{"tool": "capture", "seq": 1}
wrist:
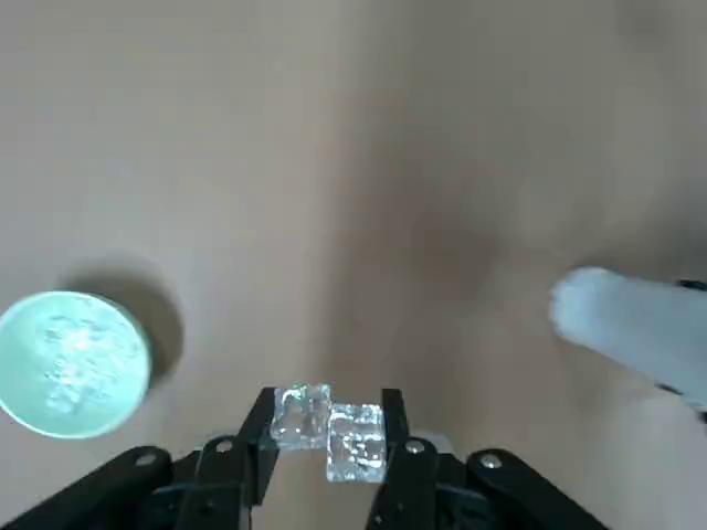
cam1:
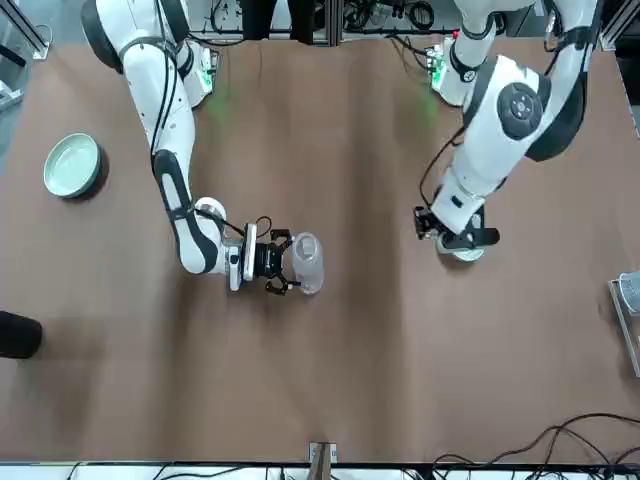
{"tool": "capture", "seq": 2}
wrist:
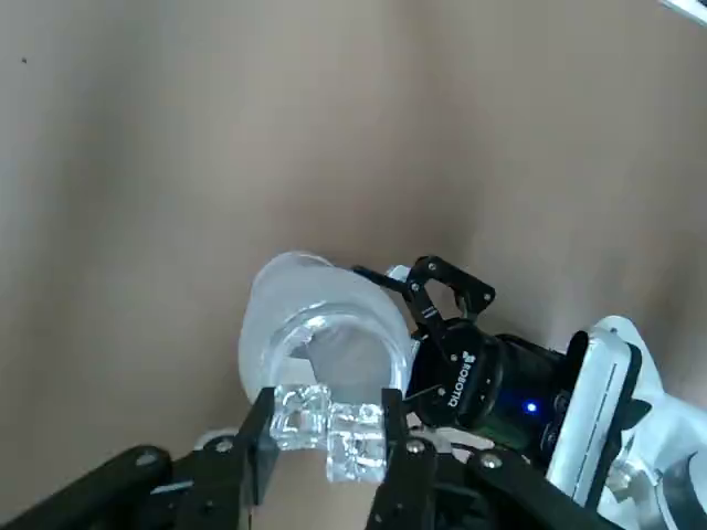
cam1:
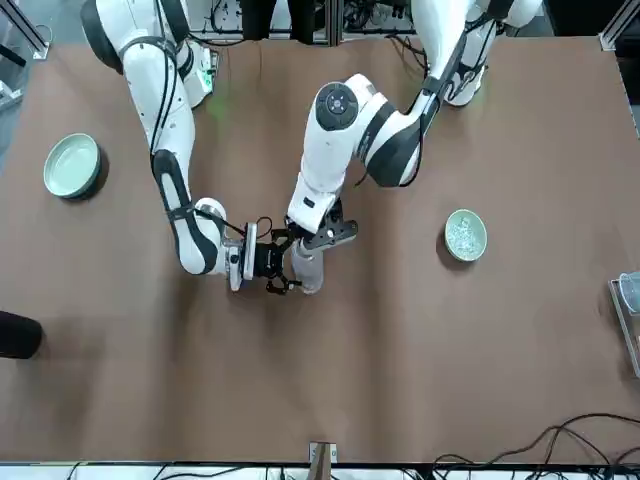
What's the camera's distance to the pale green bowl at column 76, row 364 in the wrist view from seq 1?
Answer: Its depth is about 41.0 cm.
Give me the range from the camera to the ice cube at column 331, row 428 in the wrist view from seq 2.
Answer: Somewhere near 13.8 cm.
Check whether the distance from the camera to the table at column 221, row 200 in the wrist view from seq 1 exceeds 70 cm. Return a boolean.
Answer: False
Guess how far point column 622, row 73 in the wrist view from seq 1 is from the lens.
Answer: 44.5 cm from the camera.
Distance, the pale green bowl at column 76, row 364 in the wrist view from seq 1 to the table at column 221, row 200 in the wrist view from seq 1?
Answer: About 21.1 cm.
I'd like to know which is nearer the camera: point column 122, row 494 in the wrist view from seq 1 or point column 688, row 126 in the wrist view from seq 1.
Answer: Point column 122, row 494 in the wrist view from seq 1 is in front.
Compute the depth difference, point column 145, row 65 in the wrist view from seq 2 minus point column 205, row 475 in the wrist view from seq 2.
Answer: Point column 145, row 65 in the wrist view from seq 2 is 27.1 cm farther back.
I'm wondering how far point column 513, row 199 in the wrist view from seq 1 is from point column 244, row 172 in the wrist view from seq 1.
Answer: Straight line: 27.8 cm.
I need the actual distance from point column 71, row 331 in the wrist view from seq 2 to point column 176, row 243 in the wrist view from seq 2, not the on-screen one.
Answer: They're about 11.7 cm apart.
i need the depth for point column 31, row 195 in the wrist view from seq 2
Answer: I'd say 35.6 cm.
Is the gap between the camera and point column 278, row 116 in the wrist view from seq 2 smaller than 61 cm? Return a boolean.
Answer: True
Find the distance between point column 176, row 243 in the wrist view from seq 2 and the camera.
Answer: The depth is 38.2 cm.
